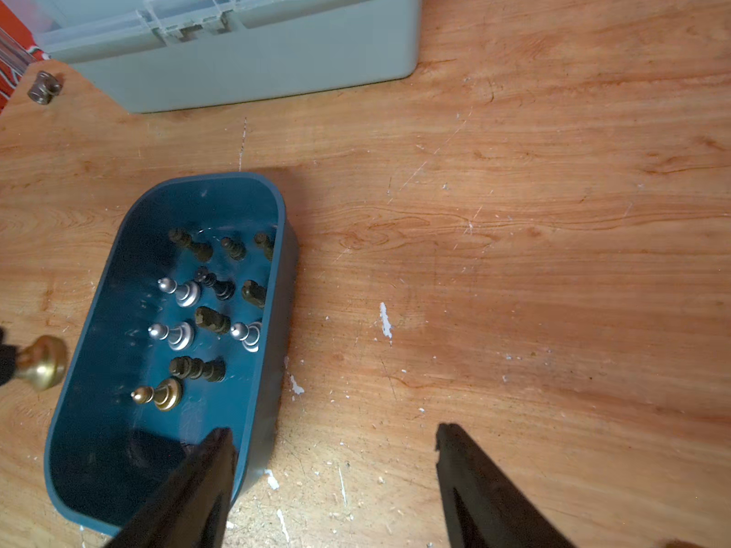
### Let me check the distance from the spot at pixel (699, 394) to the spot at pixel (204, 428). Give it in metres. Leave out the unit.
0.347

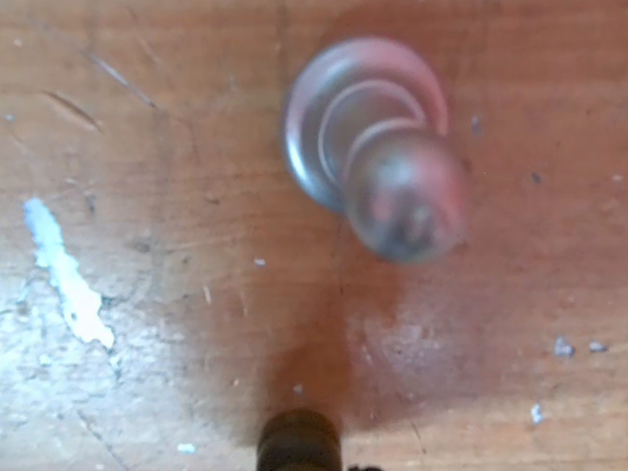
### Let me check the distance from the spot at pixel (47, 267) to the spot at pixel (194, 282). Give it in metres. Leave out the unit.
0.025

